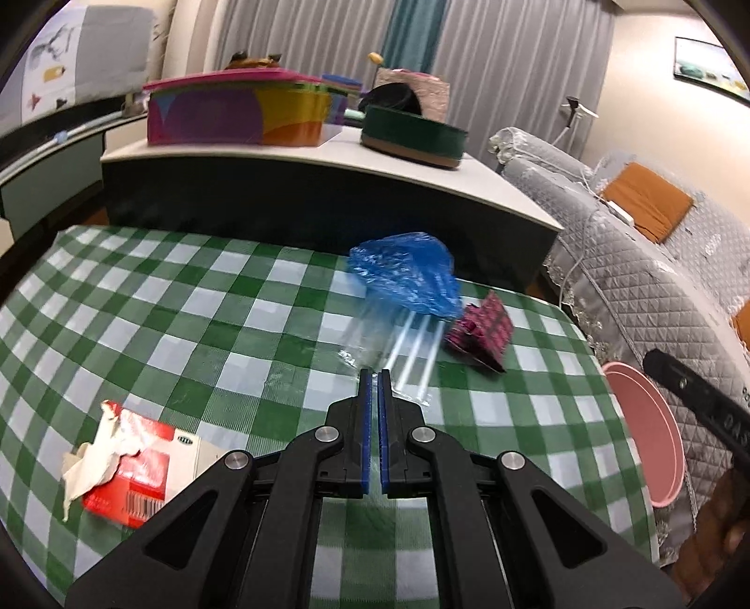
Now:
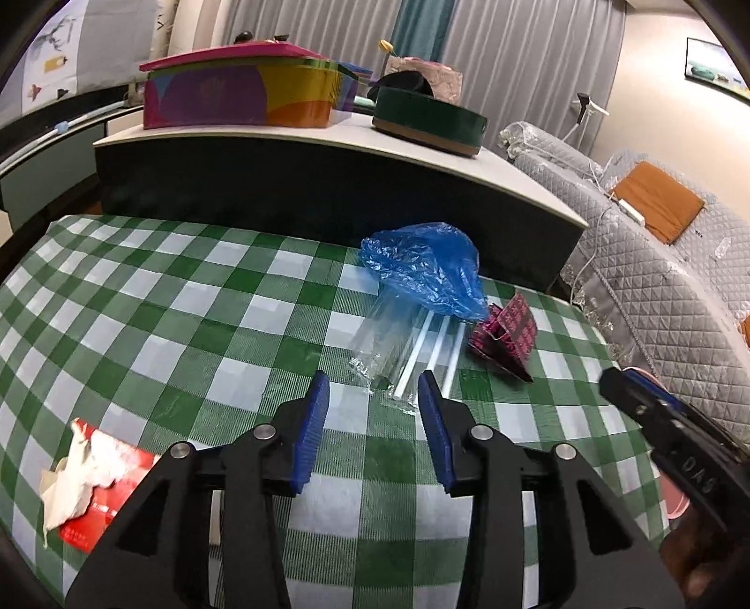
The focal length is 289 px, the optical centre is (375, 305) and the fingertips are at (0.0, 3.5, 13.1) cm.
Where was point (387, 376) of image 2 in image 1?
[372, 366]
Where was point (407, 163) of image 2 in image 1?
[390, 179]
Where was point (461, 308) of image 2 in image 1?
[437, 307]
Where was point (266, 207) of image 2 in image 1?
[264, 220]
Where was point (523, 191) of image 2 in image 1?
[500, 201]
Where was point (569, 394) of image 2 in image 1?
[544, 385]
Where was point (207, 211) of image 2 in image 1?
[209, 223]
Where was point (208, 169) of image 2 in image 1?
[210, 186]
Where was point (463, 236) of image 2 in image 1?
[439, 244]
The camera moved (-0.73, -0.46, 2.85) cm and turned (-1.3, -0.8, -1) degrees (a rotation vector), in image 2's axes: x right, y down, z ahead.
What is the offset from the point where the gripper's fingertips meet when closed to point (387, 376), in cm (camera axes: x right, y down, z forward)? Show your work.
Match in image 1: (372, 366)
Lens distortion: small
With the camera's turn undone = (372, 366) rotated by (1.3, 0.8, 1) degrees = (375, 359)
Parallax in y = 359 - 376 = -17 px
Pixels from centre = 359 - 305 = 54 px
Depth = (focal length * move down - pixels from centre * move ahead) / parallax = (289 * (-0.46) - 54 * 2.85) / (-17) = (-132.94 - 153.9) / (-17) = -286.84 / (-17) = 16.9 cm
Right of the camera = (x - centre x) * depth / focal length = (387 - 375) * 16.9 / 289 = 0.7 cm
Down from the camera = (y - centre y) * depth / focal length = (376 - 305) * 16.9 / 289 = 4.2 cm
From the fingertips = (right, down, depth) - fingertips = (0.7, 4.2, 16.9) - (0.0, 3.5, 13.1) = (0.7, 0.7, 3.8) cm
Between the fingers? no
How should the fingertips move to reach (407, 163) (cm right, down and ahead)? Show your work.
Match in image 1: (390, 179)
Lens distortion: too large to triangulate
Depth ≈ 21.9 cm
Right of the camera ≈ 2.7 cm
Down from the camera ≈ -11.9 cm
From the fingertips = (right, down, depth) - fingertips = (2.7, -11.9, 21.9) - (0.0, 3.5, 13.1) = (2.7, -15.4, 8.8) cm
Between the fingers? no
